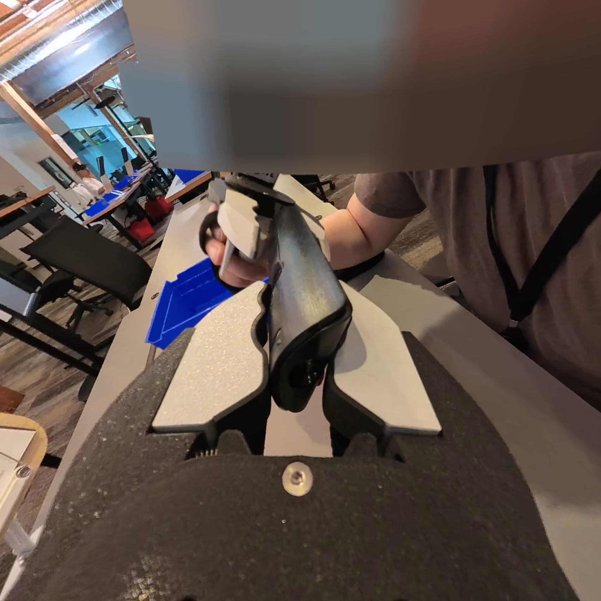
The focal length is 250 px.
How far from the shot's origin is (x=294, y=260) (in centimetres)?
10.4

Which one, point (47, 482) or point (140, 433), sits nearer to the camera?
point (140, 433)

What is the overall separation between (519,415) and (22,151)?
793.6 centimetres

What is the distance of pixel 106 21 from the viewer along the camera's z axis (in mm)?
4114

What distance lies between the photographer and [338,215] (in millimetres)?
474

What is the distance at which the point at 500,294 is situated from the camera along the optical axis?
11.95 inches

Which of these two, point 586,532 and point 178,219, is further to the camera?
point 178,219

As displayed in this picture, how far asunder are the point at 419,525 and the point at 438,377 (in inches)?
1.64

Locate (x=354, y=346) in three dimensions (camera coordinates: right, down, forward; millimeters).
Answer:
(19, 16, 87)

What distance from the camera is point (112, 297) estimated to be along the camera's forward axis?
315.0cm

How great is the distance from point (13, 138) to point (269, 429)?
25.590ft

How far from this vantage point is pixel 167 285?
0.619 metres

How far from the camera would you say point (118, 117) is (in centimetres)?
490.4

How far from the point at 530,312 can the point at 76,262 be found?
1.584 meters

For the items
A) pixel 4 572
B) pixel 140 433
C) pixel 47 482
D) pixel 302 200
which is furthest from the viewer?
pixel 47 482

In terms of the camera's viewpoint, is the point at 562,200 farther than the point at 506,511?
Yes

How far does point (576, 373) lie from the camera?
0.846 ft

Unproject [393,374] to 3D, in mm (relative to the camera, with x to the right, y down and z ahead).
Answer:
(28, 22, 77)

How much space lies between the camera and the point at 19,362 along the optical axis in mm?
3007

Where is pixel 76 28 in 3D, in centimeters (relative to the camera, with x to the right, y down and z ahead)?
(-334.1, -406.6, 380.7)

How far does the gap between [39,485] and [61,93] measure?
659.7 cm

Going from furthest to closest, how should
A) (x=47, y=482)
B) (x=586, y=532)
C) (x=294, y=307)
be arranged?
(x=47, y=482), (x=586, y=532), (x=294, y=307)

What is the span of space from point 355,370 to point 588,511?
0.288 m
